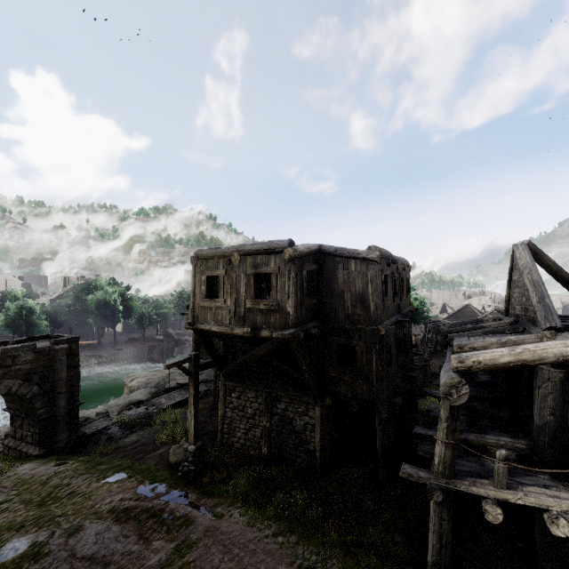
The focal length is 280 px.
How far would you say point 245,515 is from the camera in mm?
8703

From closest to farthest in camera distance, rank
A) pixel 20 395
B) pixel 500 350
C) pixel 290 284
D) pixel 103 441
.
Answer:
pixel 500 350
pixel 290 284
pixel 20 395
pixel 103 441

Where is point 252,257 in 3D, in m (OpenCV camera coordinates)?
(-1.14, -0.98, 10.25)

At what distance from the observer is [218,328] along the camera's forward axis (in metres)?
10.8

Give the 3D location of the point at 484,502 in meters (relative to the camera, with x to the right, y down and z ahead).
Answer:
(4.02, 4.39, 5.73)

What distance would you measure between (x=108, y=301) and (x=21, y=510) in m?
47.8

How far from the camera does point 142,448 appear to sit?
14.2 meters

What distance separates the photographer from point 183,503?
929 centimetres

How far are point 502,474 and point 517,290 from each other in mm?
8178

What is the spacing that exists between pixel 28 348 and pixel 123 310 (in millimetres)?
43924

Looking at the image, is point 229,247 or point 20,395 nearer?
point 229,247

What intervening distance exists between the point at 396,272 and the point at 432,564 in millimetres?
9983

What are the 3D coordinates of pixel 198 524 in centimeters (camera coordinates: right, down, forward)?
(-253, 707, 840)

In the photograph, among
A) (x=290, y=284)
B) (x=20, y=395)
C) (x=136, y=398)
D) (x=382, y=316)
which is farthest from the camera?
(x=136, y=398)

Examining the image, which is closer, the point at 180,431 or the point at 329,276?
the point at 329,276

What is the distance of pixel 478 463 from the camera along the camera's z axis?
7113mm

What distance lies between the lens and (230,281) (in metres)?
10.7

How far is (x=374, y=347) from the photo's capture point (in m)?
10.2

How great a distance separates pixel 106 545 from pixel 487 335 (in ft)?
43.4

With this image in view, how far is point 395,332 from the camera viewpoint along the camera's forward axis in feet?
41.7

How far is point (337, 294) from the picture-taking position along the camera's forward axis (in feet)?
36.0

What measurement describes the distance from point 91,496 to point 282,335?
9135 mm

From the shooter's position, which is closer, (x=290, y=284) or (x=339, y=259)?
(x=290, y=284)
